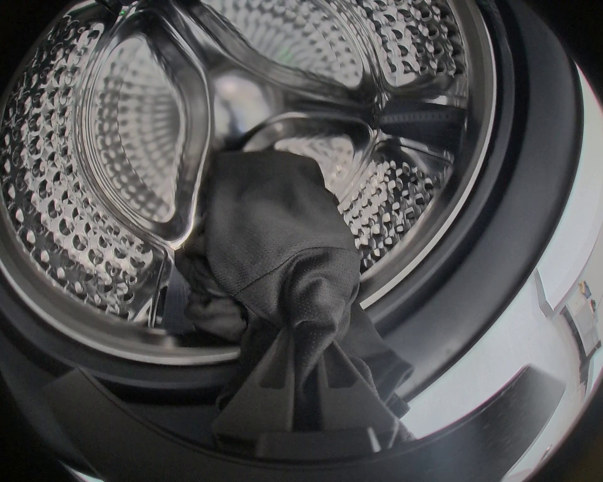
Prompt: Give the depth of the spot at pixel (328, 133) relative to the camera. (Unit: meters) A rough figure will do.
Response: The distance between the camera and the spot at pixel (328, 133) comes out to 0.25 m.

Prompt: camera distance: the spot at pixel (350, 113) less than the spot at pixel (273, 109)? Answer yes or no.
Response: No

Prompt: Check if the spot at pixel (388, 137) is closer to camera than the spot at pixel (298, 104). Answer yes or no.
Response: No

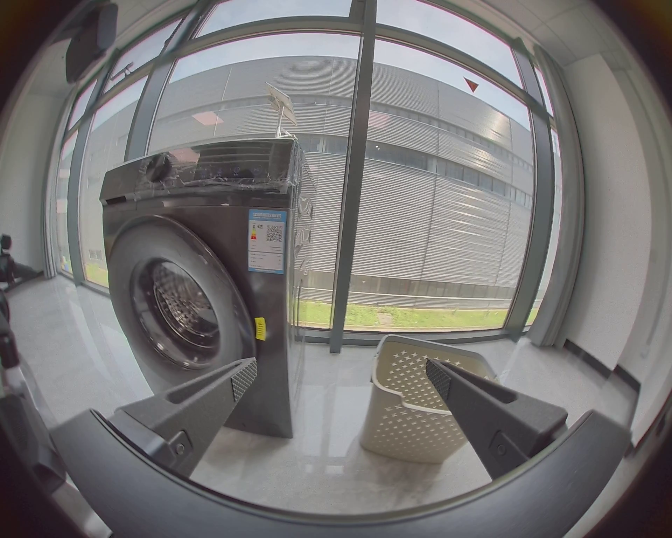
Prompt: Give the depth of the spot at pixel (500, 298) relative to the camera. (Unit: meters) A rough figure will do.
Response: The distance between the camera and the spot at pixel (500, 298) comes out to 1.07 m.

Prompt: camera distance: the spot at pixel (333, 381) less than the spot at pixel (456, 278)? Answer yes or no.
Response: Yes

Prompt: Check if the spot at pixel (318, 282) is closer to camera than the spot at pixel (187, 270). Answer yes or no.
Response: No

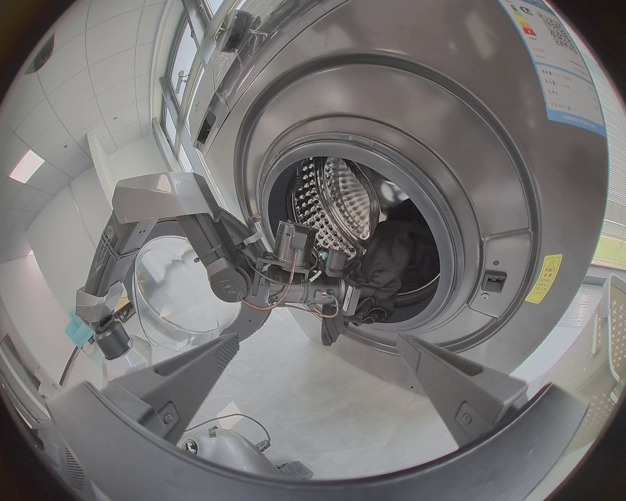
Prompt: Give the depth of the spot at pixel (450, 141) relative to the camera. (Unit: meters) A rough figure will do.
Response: The distance between the camera and the spot at pixel (450, 141) comes out to 0.08 m.

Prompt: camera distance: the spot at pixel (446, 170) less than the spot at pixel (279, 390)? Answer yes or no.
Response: Yes

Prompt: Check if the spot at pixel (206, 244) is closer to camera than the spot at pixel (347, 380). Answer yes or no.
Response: Yes

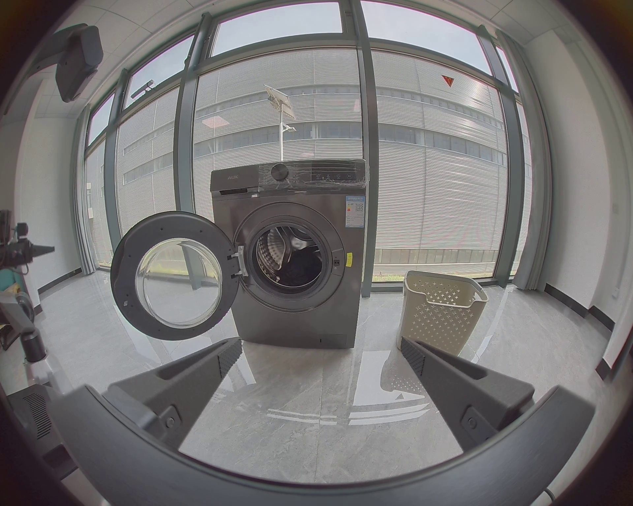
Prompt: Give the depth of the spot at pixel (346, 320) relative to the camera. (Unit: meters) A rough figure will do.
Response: The distance between the camera and the spot at pixel (346, 320) comes out to 0.70 m.

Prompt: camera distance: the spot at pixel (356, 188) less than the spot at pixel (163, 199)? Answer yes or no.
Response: Yes

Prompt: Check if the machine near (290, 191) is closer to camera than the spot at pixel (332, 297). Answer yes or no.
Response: Yes

